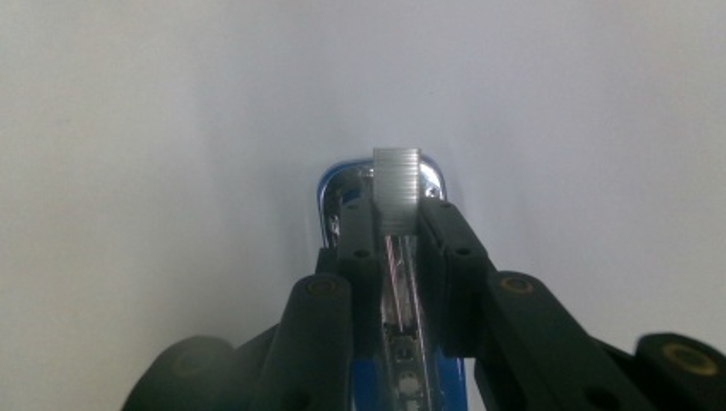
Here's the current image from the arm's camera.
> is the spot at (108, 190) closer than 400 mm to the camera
Yes
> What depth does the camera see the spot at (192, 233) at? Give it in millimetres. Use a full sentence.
The distance between the camera and the spot at (192, 233) comes out to 178 mm.
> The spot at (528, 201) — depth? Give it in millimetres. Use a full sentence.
Looking through the camera, the spot at (528, 201) is about 173 mm away.
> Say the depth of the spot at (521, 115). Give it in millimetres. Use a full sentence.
The z-distance from the camera to the spot at (521, 115) is 173 mm.
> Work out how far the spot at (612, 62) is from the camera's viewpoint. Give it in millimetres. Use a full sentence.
From the viewpoint of this photo, the spot at (612, 62) is 171 mm away.
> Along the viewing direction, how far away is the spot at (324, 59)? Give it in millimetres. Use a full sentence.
The distance between the lens and the spot at (324, 59) is 176 mm.
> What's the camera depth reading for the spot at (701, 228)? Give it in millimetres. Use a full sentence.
The photo places the spot at (701, 228) at a depth of 169 mm.
